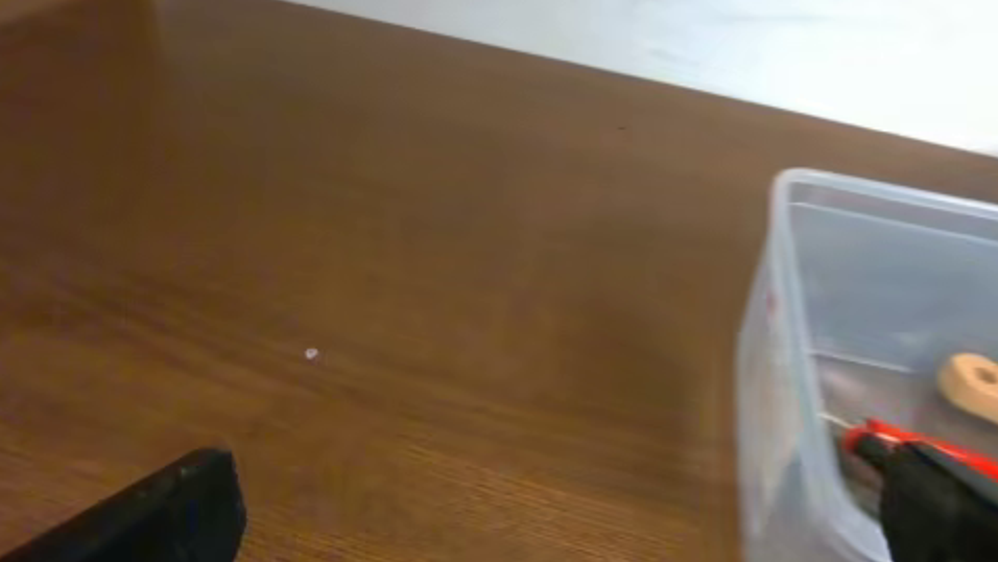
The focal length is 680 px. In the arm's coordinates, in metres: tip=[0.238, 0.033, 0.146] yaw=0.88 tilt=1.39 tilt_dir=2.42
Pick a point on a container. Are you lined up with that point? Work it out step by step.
Container: pixel (911, 274)
Where the gripper would land if lowered straight down: below the image
Gap right in the image ~ 0.177 m
Gap up in the image ~ 0.192 m
Image right, in the arm's axes = (cos(yaw), sin(yaw)) = (cos(0.88), sin(0.88)) = (0.637, 0.771)
Image up, in the arm's axes = (-sin(yaw), cos(yaw)) = (-0.771, 0.637)
Move = gap right * image right + gap up * image up = 0.177 * (0.637, 0.771) + 0.192 * (-0.771, 0.637) = (-0.035, 0.259) m
Target = tip + move = (0.238, 0.033) + (-0.035, 0.259) = (0.203, 0.292) m
Length of the move = sqrt((-0.035)**2 + 0.259**2) = 0.261 m
Lined up (within 0.02 m)? 0.261 >= 0.02, so no
